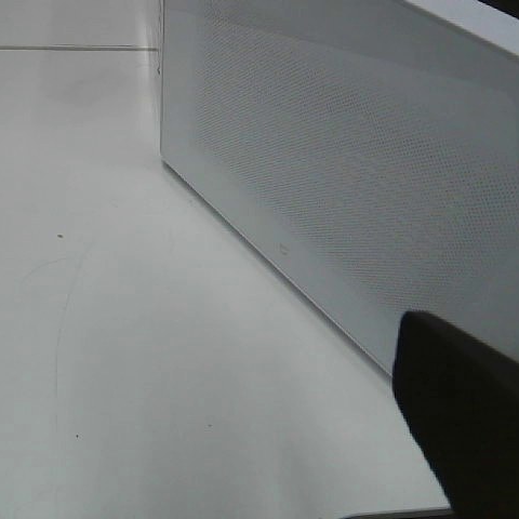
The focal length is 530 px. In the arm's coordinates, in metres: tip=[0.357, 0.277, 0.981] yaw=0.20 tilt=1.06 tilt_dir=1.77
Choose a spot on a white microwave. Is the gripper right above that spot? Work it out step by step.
White microwave: at (356, 132)
Where the gripper would land: below the image
Error right in the image ~ 0.105 m
Error up in the image ~ 0.202 m
Image right, in the arm's axes = (cos(yaw), sin(yaw)) = (cos(0.20), sin(0.20)) = (0.980, 0.199)
Image up, in the arm's axes = (-sin(yaw), cos(yaw)) = (-0.199, 0.980)
Move = error right * image right + error up * image up = 0.105 * (0.980, 0.199) + 0.202 * (-0.199, 0.980) = (0.063, 0.219) m
Goal = tip + move = (0.357, 0.277) + (0.063, 0.219) = (0.420, 0.496) m
Distance to move = sqrt(0.063**2 + 0.219**2) = 0.228 m
Lined up (within 0.02 m)? 0.228 >= 0.02, so no
